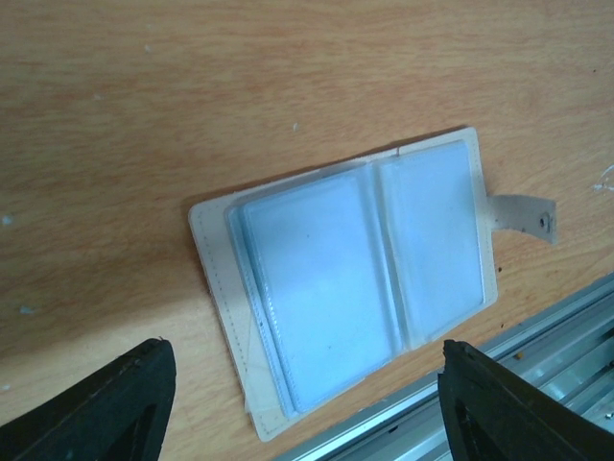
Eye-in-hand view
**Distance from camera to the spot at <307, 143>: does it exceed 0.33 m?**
no

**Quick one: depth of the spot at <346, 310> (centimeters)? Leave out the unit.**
16.9

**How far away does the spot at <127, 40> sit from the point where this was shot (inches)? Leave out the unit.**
4.9

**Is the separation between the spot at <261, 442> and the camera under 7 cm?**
no

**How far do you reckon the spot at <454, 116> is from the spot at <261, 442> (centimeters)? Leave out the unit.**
18.5

